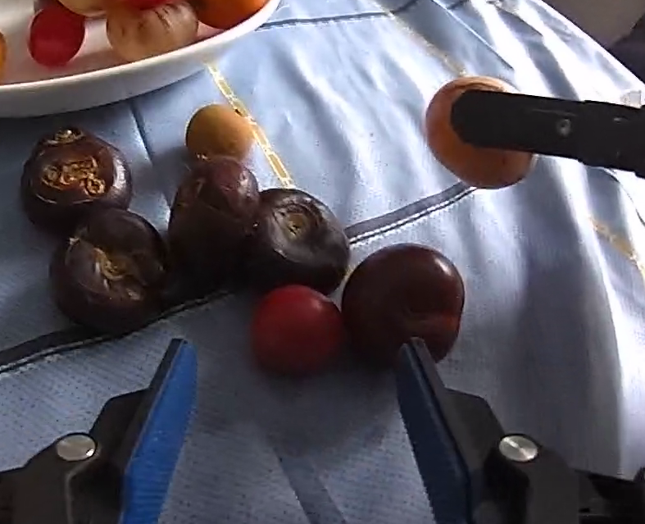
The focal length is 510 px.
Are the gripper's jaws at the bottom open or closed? Open, with a wide gap
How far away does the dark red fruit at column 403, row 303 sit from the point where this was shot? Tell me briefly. Somewhere near 0.151 meters.
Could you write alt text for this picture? Dark, red and tan fruits on a shiny blue cloth beside a white dish, with robotic gripper fingers in the foreground.
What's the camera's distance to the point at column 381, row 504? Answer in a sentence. It's 0.135 meters away.
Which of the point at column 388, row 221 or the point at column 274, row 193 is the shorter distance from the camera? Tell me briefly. Going with the point at column 274, row 193.
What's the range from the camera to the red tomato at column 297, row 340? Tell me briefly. Around 0.148 meters.
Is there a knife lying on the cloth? No, there's no knife in view on the cloth.
